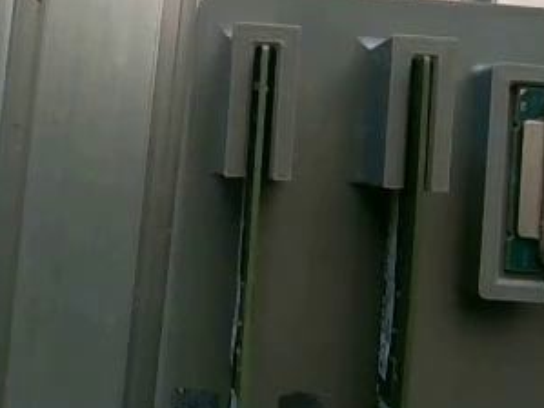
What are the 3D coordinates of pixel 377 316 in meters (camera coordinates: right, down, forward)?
(0.027, 0.028, 0.188)

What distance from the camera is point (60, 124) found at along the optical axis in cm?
18.4

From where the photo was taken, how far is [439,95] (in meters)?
0.163

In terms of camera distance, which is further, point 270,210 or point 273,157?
point 270,210

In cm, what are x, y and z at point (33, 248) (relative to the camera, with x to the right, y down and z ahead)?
(-6.2, 1.2, 18.4)

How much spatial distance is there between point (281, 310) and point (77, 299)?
5.3 centimetres

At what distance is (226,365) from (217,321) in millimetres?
11

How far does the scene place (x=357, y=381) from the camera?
18.9 centimetres

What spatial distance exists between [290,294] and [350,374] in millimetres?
26

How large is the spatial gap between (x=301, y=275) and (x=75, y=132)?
0.228 feet

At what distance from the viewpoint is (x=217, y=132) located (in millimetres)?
176

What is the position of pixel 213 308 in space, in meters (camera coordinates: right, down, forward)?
(-0.015, 0.027, 0.188)

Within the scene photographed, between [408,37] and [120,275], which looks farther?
[120,275]

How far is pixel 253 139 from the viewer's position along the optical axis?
0.528 feet

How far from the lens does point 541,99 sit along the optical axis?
0.180 meters

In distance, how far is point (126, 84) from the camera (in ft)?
0.607

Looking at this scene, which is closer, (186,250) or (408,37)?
(408,37)

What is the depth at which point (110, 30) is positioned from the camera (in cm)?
18.4

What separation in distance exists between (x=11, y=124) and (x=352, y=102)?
8.9 cm

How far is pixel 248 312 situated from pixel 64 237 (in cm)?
5.6

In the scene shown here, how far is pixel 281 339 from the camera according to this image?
187 mm
